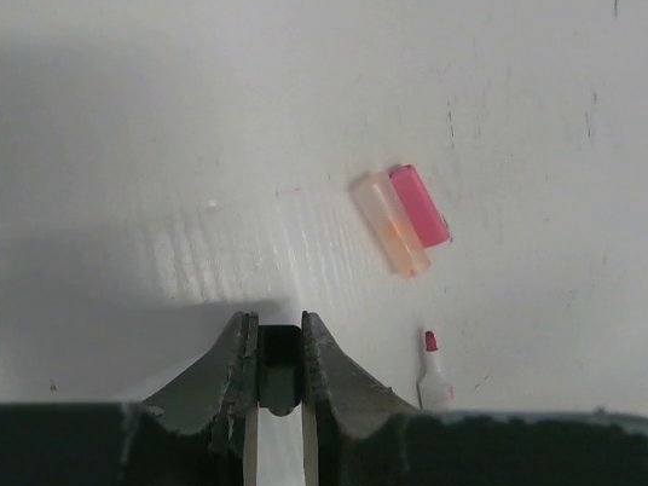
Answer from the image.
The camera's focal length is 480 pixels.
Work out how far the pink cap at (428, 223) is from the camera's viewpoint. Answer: Close to 0.167 meters.
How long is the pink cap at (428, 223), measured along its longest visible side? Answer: Roughly 0.031 meters.
